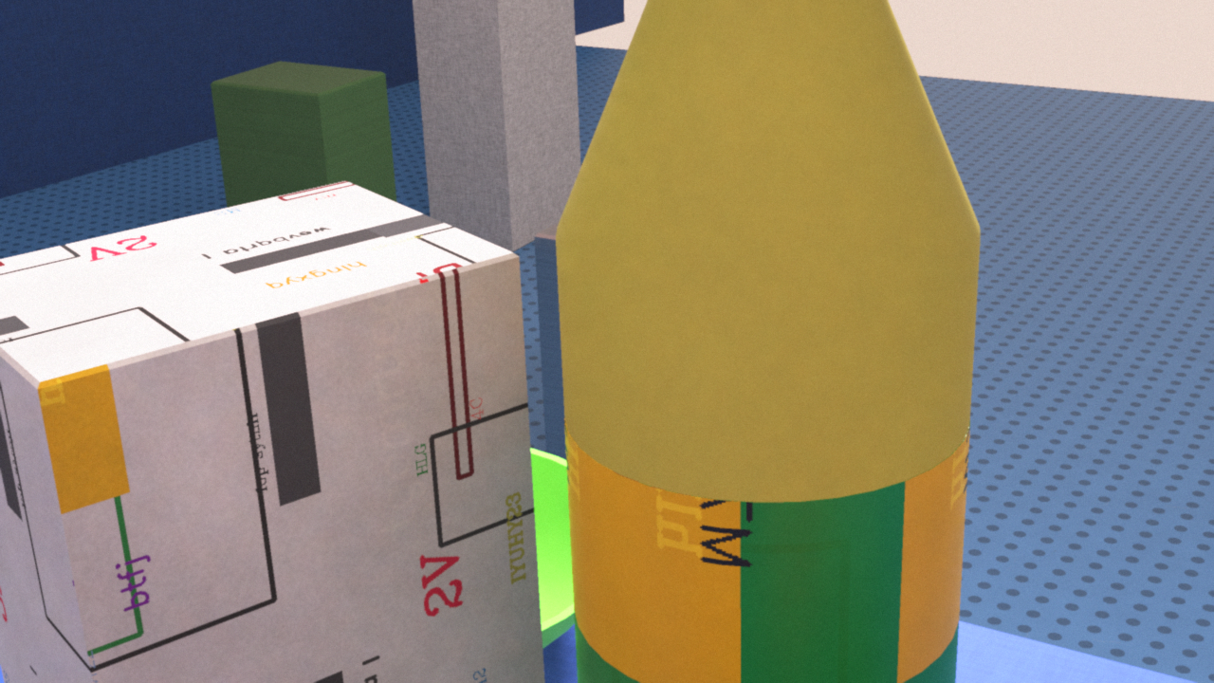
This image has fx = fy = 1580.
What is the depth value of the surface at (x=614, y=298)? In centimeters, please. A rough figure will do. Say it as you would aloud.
twenty-six centimetres
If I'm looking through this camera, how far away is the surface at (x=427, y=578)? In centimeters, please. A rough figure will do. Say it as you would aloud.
thirty centimetres
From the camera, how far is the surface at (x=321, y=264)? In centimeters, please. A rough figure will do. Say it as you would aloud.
twenty-nine centimetres
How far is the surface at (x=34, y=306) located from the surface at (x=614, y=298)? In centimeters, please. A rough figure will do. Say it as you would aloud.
ten centimetres
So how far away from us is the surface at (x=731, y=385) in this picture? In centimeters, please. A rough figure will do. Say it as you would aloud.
twenty-six centimetres
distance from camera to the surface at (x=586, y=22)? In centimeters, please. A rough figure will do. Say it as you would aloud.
five hundred thirty-one centimetres
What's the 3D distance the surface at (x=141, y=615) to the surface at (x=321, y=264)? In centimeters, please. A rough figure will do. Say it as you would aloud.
seven centimetres
